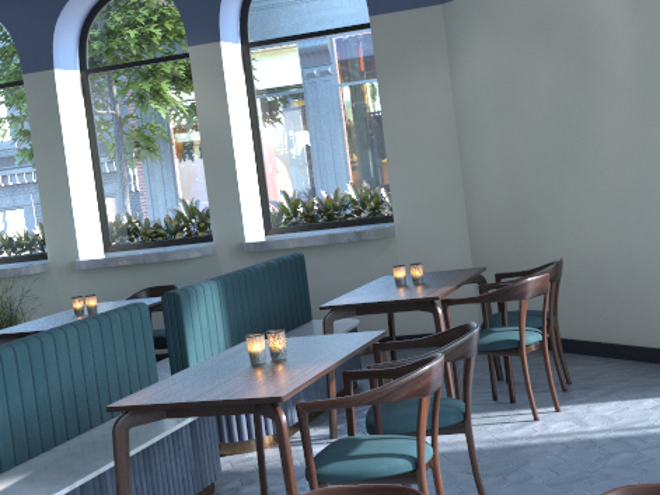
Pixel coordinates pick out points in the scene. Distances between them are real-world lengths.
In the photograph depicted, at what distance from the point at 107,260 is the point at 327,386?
4.02m

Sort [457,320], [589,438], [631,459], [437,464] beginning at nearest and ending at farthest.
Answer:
[437,464] < [631,459] < [589,438] < [457,320]

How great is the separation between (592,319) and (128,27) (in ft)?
16.5

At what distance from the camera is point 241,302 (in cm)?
769

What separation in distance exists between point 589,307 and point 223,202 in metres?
3.32

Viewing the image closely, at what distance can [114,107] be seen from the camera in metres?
11.2

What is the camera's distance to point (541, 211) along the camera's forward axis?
9.02 m

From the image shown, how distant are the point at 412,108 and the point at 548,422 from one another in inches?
148

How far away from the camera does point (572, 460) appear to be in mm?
5958

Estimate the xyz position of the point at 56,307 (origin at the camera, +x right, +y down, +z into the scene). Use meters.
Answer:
(-2.45, 0.54, 11.05)

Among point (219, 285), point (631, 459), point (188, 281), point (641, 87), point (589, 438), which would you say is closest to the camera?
point (631, 459)

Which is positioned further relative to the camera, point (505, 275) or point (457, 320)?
point (457, 320)

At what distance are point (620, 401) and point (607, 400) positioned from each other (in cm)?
9

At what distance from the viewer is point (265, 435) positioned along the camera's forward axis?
22.8ft

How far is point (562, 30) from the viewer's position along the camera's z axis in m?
8.54

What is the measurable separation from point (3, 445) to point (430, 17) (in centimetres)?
584

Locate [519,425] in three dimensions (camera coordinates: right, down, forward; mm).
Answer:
(1031, 972, 6832)

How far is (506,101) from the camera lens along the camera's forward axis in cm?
921

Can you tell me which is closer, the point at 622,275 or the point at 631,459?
the point at 631,459

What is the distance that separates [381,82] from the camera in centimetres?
997

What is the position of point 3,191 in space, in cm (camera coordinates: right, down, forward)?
(-309, -53, 1165)

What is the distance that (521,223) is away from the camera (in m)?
9.25
